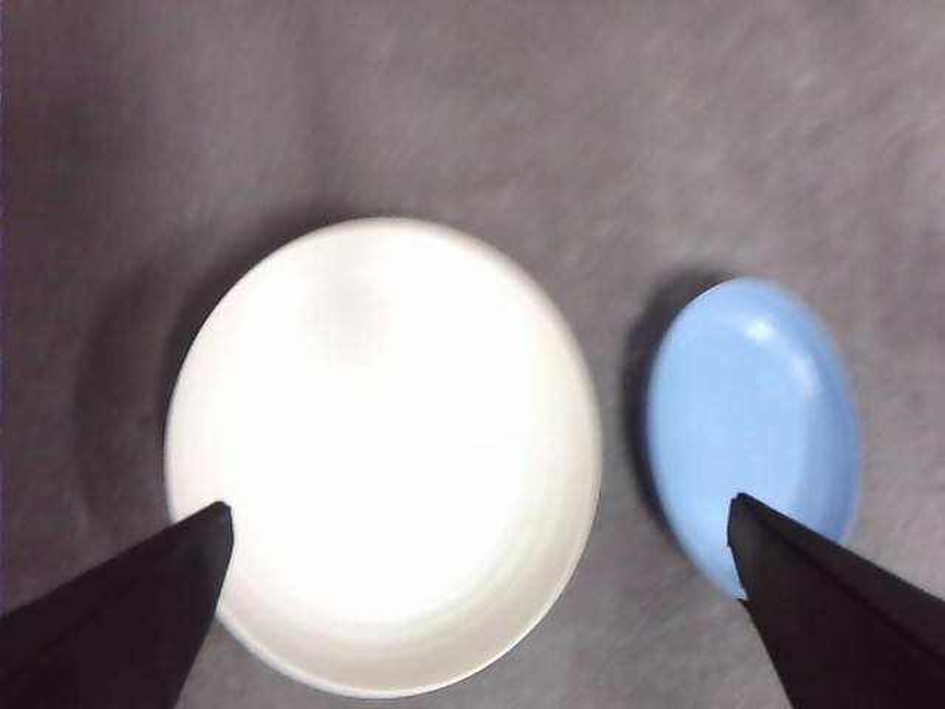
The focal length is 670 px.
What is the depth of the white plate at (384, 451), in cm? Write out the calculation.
Real size ~ 20.1 cm
Edge pixels: (284, 247), (487, 665)
Size in pixels = sqrt((487 - 284)**2 + (665 - 247)**2) = 465 px
Depth = focal length * real size / size in pixels = 670 * 20.1 / 465 = 29.0 cm
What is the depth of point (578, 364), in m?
0.380
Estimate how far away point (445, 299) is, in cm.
34.0
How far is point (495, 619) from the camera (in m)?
0.314
